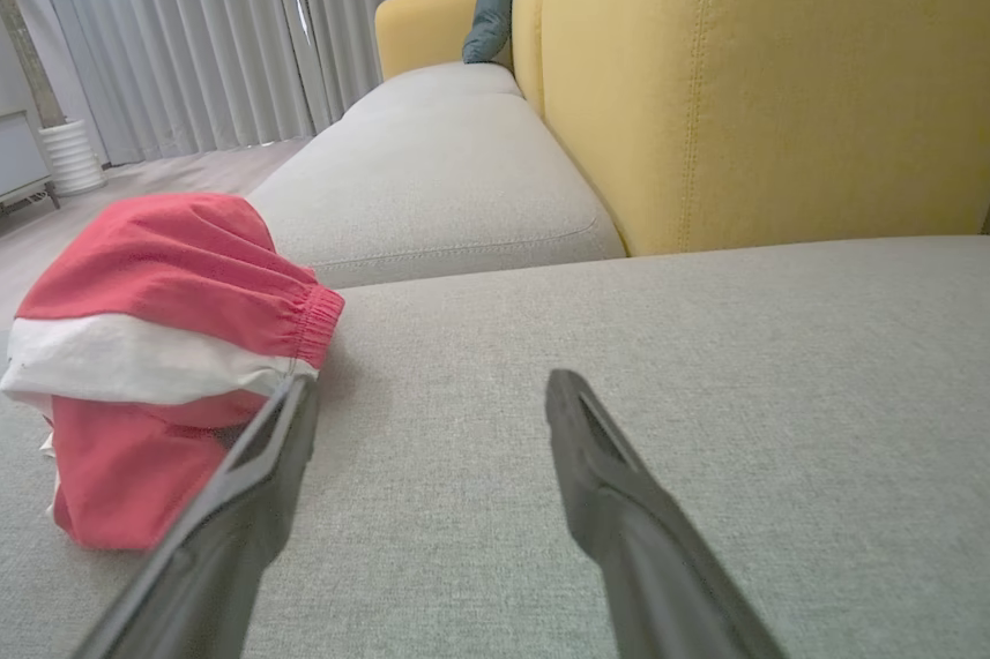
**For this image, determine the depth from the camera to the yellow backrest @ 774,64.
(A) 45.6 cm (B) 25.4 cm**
(A)

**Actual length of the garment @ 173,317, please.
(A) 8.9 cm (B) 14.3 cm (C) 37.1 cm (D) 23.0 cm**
(B)

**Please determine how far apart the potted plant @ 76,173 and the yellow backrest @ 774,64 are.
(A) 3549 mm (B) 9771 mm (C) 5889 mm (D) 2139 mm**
(A)

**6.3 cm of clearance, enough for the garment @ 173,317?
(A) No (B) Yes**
(A)

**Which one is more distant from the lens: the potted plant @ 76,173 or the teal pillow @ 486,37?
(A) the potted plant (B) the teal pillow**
(A)

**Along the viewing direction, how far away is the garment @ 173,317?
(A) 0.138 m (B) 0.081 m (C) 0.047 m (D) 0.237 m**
(D)

